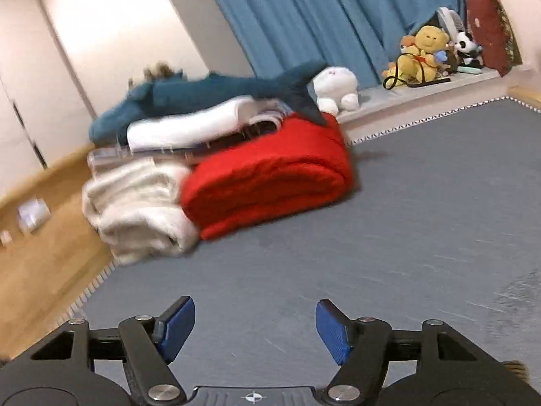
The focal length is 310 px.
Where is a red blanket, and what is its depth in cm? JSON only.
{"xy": [295, 169], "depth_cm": 85.4}
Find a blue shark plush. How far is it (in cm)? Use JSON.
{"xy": [172, 96], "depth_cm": 106.2}
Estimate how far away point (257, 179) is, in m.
0.883
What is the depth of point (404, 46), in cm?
118.1
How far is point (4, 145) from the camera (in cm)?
100.6
